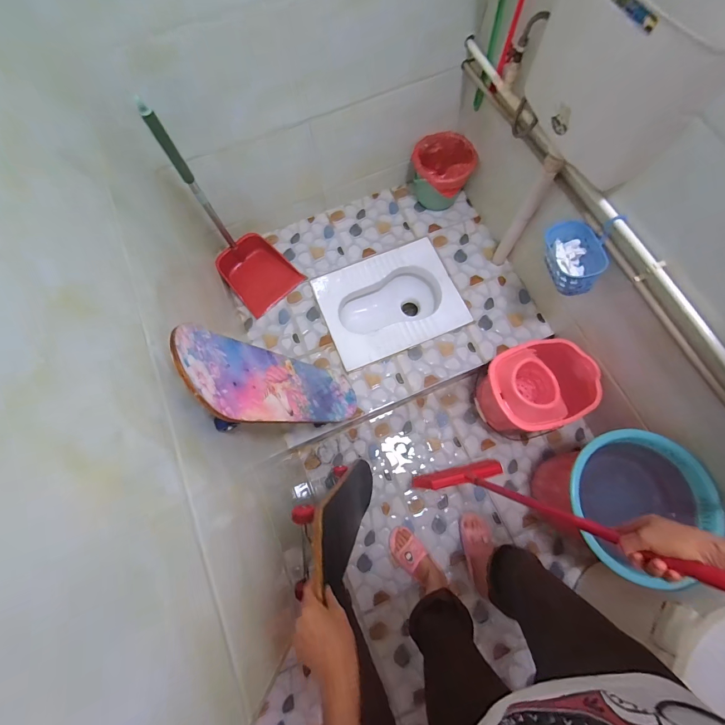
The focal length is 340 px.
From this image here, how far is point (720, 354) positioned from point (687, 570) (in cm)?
58.5

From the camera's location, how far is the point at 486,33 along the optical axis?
40.64 inches

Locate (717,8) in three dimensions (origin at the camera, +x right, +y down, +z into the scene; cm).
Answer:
(51.8, -51.6, 49.4)

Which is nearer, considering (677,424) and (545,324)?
(677,424)

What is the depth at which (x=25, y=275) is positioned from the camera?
0.369 meters

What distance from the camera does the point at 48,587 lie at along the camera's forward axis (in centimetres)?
25.5

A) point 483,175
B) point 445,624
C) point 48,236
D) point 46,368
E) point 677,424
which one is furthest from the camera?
point 483,175

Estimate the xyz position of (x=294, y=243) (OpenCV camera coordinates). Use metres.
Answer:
(-0.291, -0.510, 1.446)

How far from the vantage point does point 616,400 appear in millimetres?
1131

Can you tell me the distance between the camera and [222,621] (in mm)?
438

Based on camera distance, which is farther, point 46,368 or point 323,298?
point 323,298

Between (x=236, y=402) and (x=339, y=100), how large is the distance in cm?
121.4

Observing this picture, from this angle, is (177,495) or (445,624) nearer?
(177,495)

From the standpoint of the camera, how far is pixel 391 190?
149.6cm

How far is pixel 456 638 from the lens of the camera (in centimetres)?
75.8

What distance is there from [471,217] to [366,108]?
0.589 metres

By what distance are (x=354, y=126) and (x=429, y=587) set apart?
170.9 centimetres

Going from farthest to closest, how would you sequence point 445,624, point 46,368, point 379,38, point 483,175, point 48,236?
point 483,175, point 379,38, point 445,624, point 48,236, point 46,368

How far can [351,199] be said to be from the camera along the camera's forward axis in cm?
153.1

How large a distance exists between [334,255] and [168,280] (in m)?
0.775

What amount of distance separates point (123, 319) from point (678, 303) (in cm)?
114.1

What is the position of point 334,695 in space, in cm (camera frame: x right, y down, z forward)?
(-3.3, 40.4, 41.1)

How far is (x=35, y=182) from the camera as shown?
0.445m
